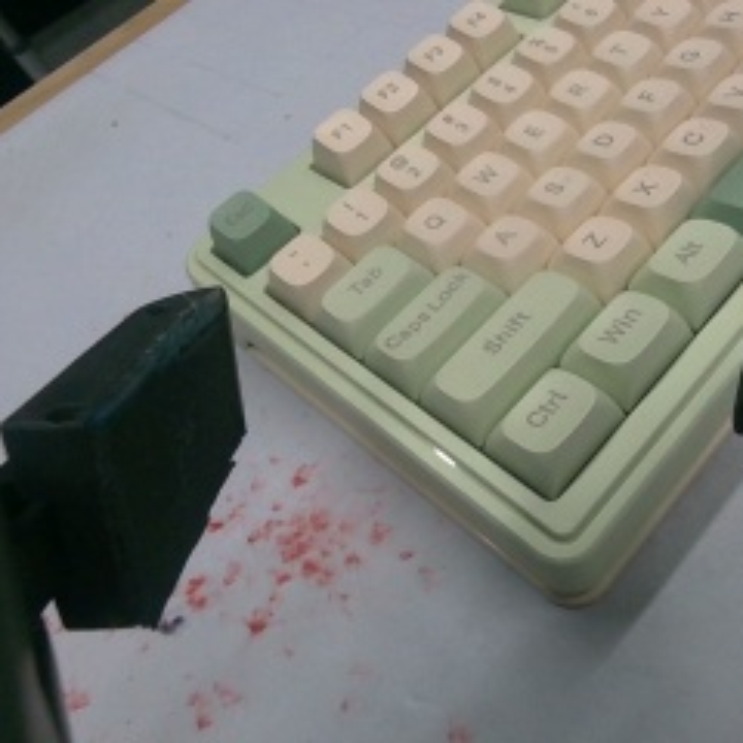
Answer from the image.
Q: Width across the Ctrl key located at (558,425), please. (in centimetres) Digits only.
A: 2.2
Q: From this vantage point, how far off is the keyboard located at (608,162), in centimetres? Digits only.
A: 16.1
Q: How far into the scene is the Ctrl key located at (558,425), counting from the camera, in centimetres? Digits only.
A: 12.5
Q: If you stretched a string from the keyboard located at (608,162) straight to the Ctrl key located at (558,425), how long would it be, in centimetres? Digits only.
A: 7.2
